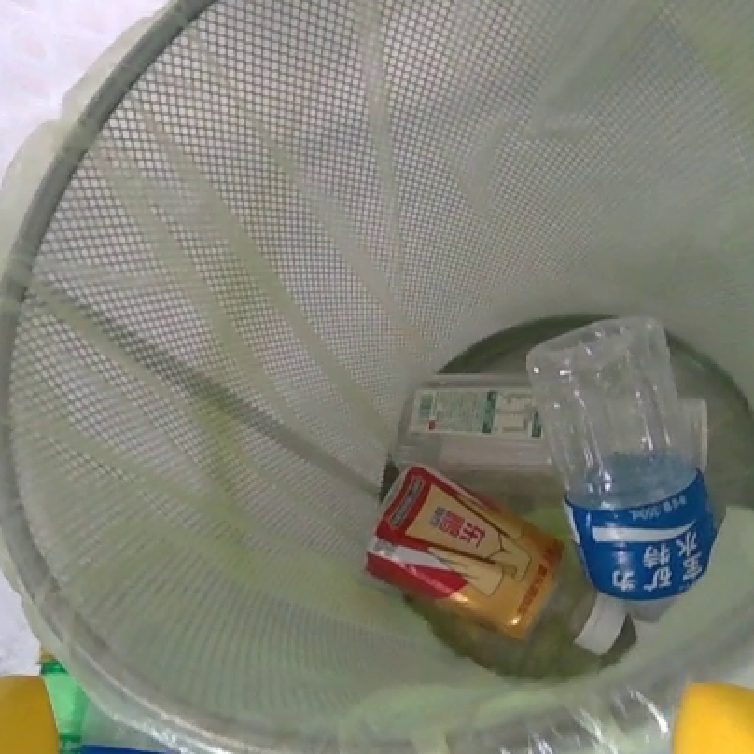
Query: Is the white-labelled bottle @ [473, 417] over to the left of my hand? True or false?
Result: false
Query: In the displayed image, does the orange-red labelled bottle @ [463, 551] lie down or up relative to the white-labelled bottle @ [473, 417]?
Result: down
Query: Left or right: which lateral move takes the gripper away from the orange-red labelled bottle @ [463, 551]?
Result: left
